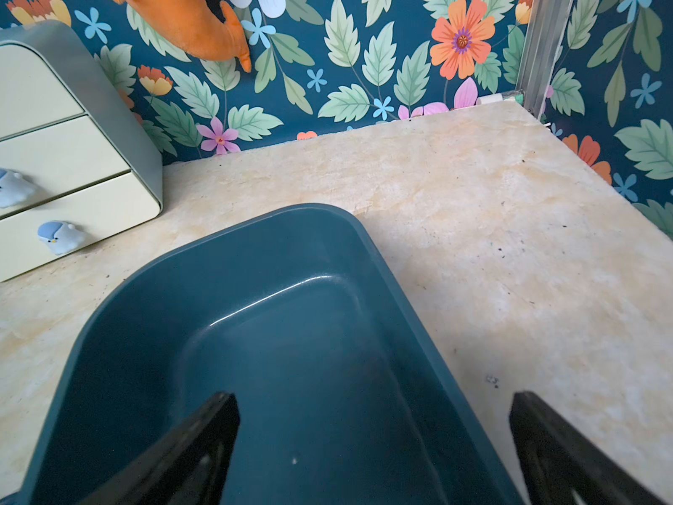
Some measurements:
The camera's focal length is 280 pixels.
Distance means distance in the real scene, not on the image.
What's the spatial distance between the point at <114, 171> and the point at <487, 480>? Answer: 0.380 m
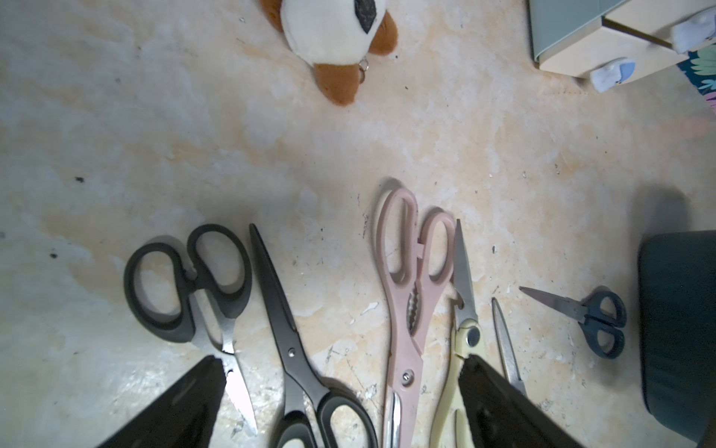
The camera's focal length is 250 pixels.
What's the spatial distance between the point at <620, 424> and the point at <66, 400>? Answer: 0.497 m
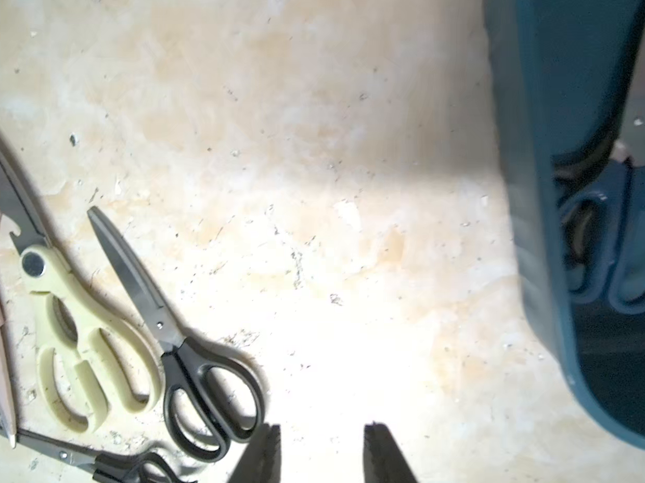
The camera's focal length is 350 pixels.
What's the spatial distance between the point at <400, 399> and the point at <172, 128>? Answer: 0.210 m
